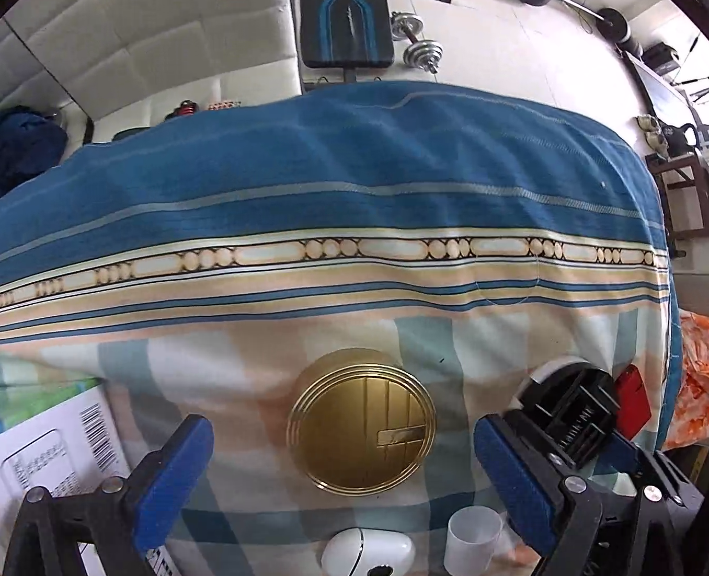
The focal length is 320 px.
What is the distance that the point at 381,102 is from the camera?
5.56 inches

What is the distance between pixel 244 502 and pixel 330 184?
0.16m

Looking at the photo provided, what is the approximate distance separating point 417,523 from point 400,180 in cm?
18.4

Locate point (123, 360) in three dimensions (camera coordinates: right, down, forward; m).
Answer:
(-0.113, 0.033, 0.124)

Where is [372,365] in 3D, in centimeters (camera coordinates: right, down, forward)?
(0.7, 3.0, 12.4)

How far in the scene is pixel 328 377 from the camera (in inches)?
4.72

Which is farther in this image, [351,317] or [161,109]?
[161,109]

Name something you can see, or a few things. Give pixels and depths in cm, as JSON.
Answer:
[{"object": "checked cloth", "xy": [471, 344], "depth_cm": 14.3}, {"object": "white oval case", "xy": [367, 555], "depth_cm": 13.1}, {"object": "barcode label", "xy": [99, 436], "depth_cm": 10.7}, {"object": "gold round tin", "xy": [361, 428], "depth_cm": 12.0}, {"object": "white cup", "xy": [473, 540], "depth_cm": 13.4}]

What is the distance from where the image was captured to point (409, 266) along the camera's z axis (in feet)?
0.44

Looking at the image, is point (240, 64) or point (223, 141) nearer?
point (223, 141)

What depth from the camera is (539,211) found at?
136 mm

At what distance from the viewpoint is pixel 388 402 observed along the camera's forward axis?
12.1cm

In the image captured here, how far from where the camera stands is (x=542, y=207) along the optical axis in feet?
0.45

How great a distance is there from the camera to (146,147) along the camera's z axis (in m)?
0.12

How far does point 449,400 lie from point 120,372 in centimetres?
16.5

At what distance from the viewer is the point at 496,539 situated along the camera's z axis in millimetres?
135

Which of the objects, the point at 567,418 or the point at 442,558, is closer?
the point at 567,418

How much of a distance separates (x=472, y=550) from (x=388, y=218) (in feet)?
0.62
